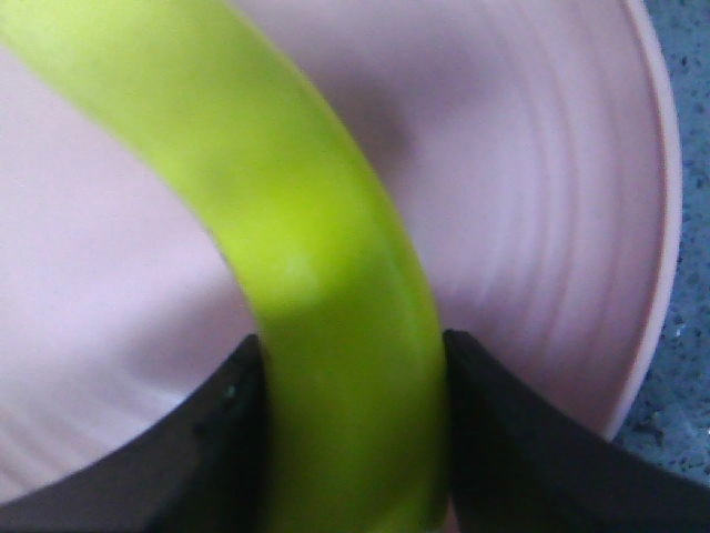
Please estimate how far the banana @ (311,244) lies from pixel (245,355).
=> 1.0 inches
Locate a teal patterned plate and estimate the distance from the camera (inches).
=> I can't tell, because I don't see any teal patterned plate.
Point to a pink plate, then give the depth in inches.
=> (534,200), 5.0 inches
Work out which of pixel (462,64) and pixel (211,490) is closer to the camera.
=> pixel (211,490)
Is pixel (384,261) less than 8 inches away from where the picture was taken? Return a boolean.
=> true
